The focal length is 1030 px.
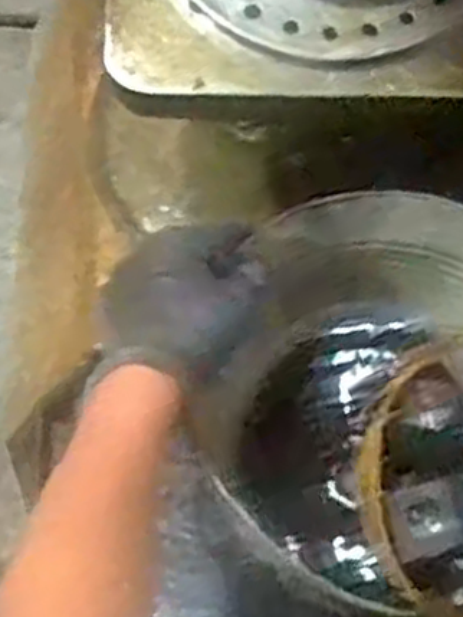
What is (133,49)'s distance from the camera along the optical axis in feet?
1.989

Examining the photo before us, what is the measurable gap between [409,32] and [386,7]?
0.021 meters

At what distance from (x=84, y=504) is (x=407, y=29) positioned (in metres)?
0.341

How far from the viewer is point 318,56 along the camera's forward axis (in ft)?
1.940

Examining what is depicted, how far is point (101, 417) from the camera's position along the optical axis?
1.545 ft

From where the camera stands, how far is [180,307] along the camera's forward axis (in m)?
0.542

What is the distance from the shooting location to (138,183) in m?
0.781

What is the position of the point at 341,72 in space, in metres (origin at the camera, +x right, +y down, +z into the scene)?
(0.065, -0.139, 0.593)

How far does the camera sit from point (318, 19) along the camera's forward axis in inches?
23.34

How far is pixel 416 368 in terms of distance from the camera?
1.579 feet

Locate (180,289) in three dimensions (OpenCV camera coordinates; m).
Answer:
(-0.026, -0.010, 0.548)

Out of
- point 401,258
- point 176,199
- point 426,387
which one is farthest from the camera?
point 176,199

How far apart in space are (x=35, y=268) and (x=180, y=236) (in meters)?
0.322

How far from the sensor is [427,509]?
1.513 ft

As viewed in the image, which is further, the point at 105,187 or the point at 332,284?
the point at 105,187

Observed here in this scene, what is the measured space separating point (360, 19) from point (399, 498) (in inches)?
11.36

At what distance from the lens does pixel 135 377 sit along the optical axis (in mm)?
494

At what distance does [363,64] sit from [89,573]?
0.339 metres

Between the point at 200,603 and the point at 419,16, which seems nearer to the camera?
the point at 419,16

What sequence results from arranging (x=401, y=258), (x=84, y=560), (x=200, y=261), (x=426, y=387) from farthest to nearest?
(x=401, y=258) > (x=200, y=261) > (x=426, y=387) > (x=84, y=560)

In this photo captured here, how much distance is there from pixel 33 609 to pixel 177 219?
0.430 m

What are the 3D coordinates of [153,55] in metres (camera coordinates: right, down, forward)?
(-0.047, -0.151, 0.604)

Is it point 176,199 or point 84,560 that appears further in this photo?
point 176,199
